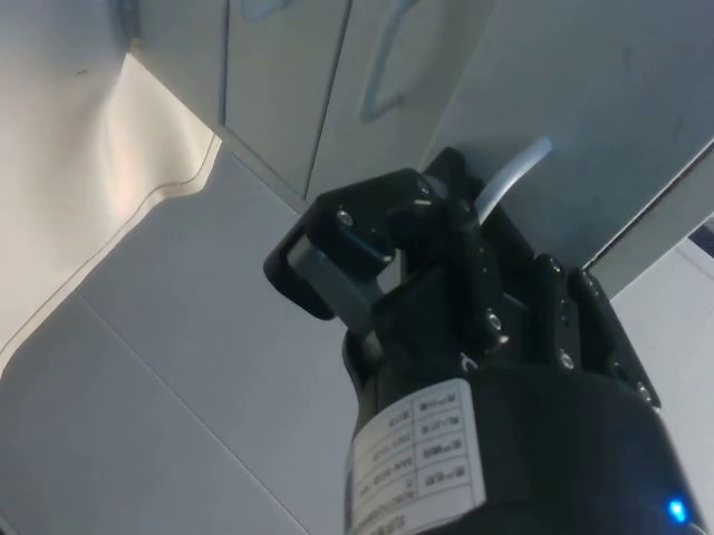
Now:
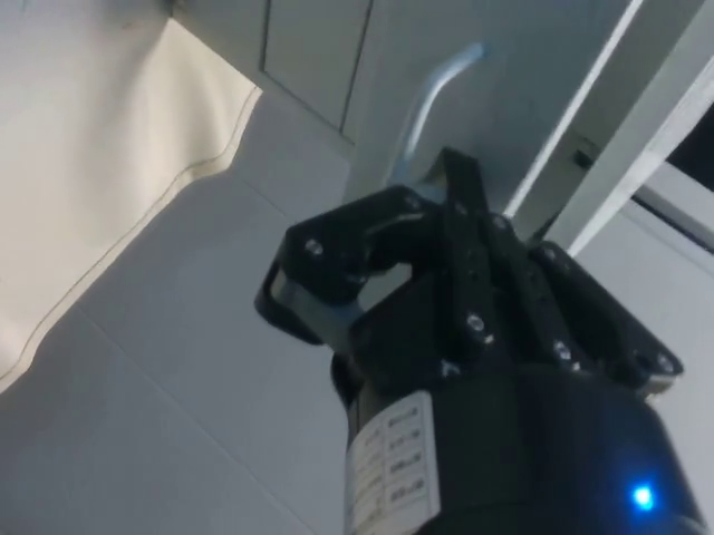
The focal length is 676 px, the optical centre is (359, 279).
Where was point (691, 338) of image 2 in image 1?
[680, 342]
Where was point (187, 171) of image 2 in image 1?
[159, 190]
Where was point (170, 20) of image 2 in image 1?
[127, 55]
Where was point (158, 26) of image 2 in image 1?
[117, 63]
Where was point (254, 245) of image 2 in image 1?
[245, 223]
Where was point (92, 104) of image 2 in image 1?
[46, 145]
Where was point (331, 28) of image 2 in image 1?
[292, 102]
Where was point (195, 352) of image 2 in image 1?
[182, 329]
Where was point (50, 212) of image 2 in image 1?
[8, 246]
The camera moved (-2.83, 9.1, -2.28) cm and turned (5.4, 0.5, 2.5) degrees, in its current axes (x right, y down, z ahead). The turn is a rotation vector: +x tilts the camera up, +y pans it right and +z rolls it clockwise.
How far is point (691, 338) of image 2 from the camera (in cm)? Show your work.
Same point in image 1: (680, 342)
Lens distortion: small
Without the rotation = (680, 342) rotated by (-5.4, -0.5, -2.5) degrees = (681, 392)
Parallax in y = 392 − 338 = 54 px
Pixels from centre = 392 − 279 = 113 px
Depth = (focal length × move down − pixels from centre × move ahead) ÷ parallax = (676 × 9.1 − 113 × (-2.28)) ÷ 54 = (6151.6 − (-257.64)) ÷ 54 = 6409.24 ÷ 54 = 118.7 cm
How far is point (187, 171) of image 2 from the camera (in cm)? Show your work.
Same point in image 1: (159, 190)
Lens distortion: small
Without the rotation = (159, 190) rotated by (-5.4, -0.5, -2.5) degrees = (152, 263)
Parallax in y = 263 − 171 = 92 px
Pixels from centre = 263 − 279 = -16 px
Depth = (focal length × move down − pixels from centre × move ahead) ÷ parallax = (676 × 9.1 − (-16) × (-2.28)) ÷ 92 = (6151.6 − 36.48) ÷ 92 = 6115.12 ÷ 92 = 66.5 cm
